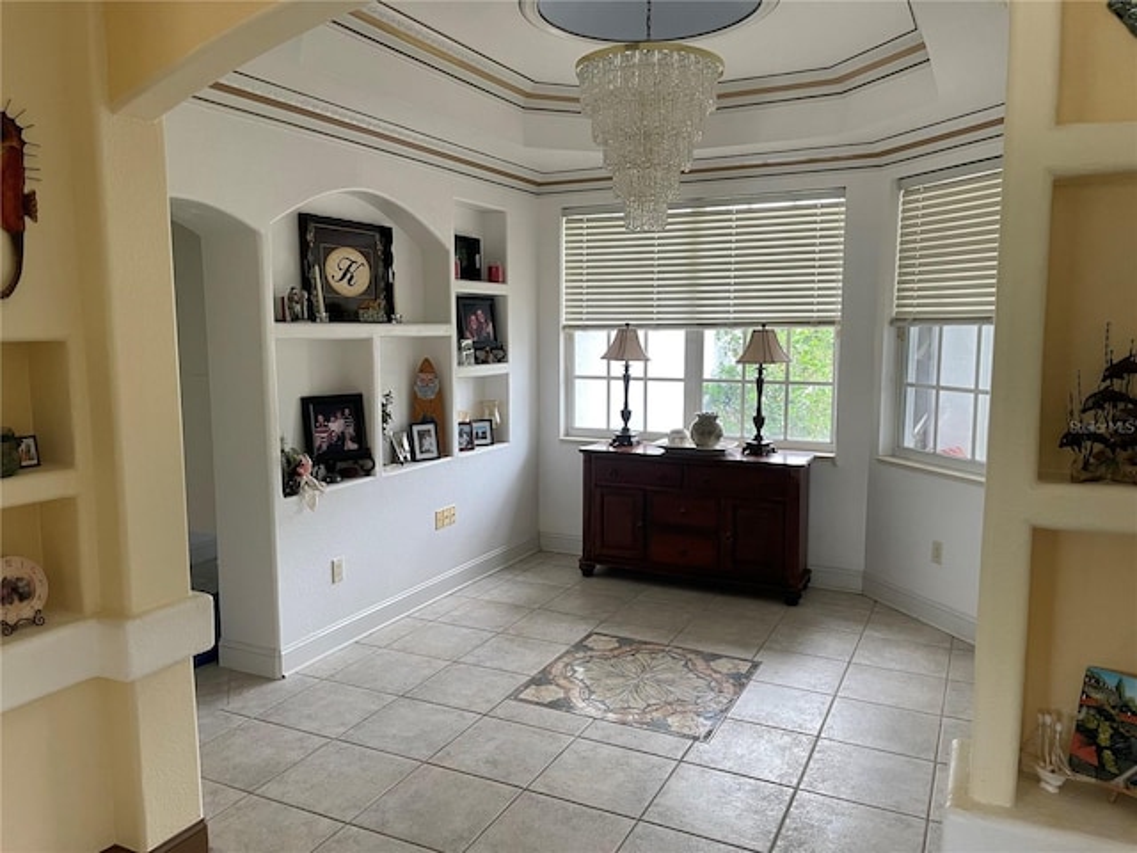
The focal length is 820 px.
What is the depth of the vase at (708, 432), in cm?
497.7
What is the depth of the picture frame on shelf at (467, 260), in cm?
515.6
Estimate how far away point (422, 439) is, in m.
4.785
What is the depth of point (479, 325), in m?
5.242
